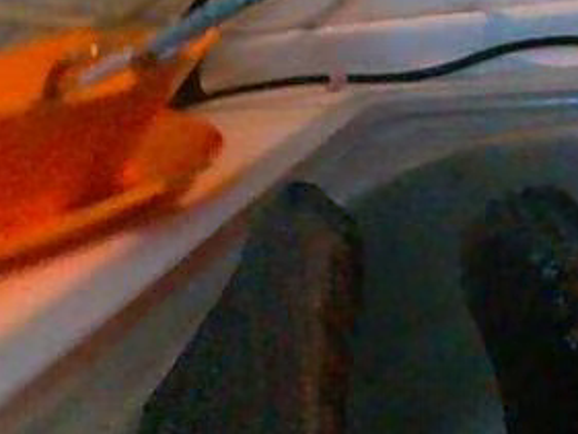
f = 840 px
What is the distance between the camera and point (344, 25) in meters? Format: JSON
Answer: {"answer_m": 0.50}
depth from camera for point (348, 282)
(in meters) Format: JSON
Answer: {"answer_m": 0.09}
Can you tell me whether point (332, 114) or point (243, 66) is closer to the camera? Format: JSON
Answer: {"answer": "point (332, 114)"}
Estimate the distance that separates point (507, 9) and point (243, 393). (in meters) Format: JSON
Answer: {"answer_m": 0.43}
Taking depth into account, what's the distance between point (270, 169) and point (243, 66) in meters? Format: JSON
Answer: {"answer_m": 0.17}
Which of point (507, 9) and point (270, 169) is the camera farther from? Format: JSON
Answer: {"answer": "point (507, 9)"}
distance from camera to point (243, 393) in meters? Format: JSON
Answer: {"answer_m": 0.07}
